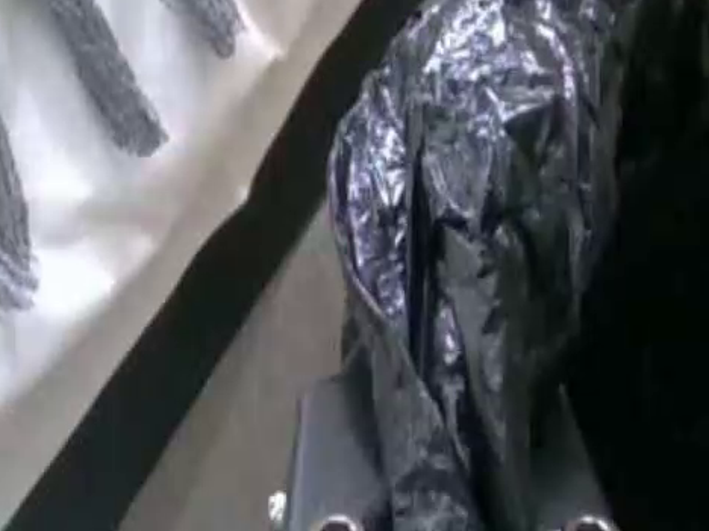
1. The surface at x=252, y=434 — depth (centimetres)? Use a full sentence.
The surface at x=252, y=434 appears at a camera distance of 51.7 centimetres.
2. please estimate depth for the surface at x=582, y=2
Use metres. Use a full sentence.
Along the camera's viewing axis, the surface at x=582, y=2 is 0.135 metres out.
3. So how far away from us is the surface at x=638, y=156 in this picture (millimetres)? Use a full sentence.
Seen from the camera, the surface at x=638, y=156 lies at a depth of 154 millimetres.
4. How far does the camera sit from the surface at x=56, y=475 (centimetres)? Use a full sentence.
Relative to the camera, the surface at x=56, y=475 sits at a depth of 35.3 centimetres.
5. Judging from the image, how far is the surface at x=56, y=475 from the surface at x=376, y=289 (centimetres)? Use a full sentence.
The actual distance between the surface at x=56, y=475 and the surface at x=376, y=289 is close to 28.4 centimetres.
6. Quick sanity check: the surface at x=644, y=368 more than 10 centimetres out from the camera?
yes
